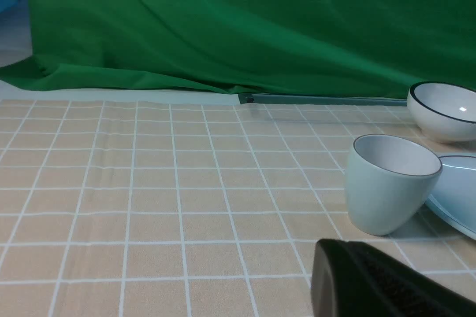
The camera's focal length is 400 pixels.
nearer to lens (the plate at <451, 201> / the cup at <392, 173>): cup
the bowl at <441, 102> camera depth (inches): 21.9
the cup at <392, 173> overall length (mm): 93
